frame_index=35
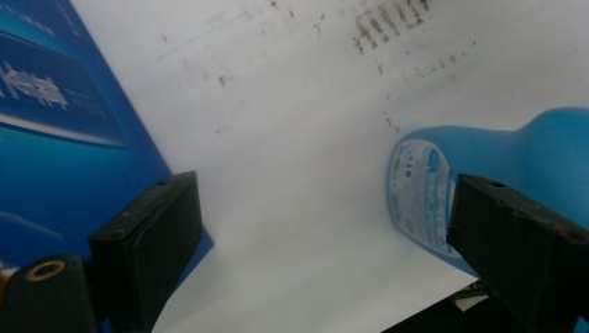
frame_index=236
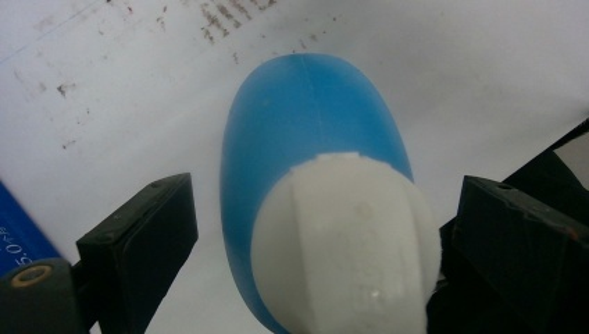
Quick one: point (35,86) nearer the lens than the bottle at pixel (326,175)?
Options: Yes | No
No

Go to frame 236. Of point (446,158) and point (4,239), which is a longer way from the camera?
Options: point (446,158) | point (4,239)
point (446,158)

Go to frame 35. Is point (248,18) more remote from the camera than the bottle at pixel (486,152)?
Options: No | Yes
Yes

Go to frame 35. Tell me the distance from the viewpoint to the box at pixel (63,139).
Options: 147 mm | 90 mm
147 mm

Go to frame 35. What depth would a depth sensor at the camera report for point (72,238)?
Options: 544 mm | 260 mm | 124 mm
124 mm

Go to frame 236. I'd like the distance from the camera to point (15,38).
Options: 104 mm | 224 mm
224 mm

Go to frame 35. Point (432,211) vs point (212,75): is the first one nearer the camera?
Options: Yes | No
Yes

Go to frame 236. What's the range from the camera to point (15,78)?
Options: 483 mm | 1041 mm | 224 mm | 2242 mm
224 mm

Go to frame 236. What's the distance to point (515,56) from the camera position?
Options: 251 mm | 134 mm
251 mm

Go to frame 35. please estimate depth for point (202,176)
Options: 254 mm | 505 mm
254 mm

